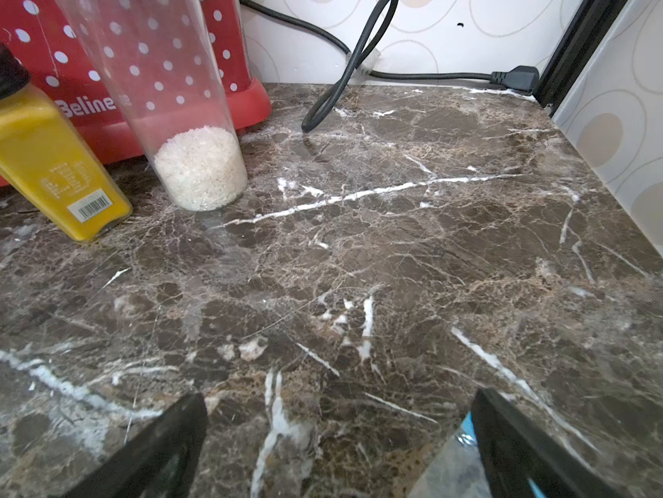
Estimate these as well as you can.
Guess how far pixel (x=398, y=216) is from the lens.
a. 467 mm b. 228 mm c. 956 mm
b
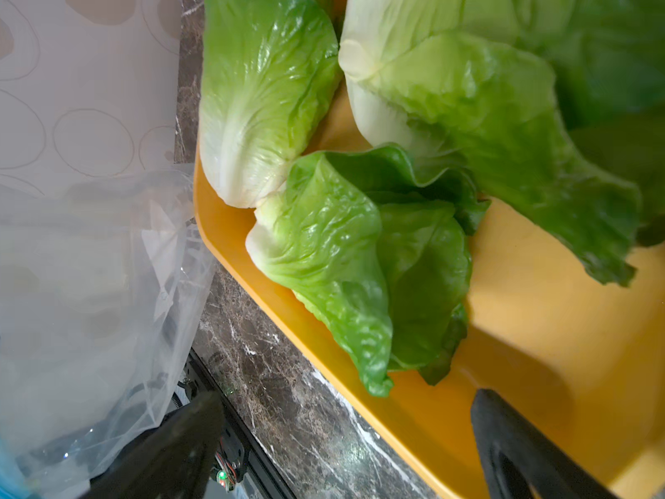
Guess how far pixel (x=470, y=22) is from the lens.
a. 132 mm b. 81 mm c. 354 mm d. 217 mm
b
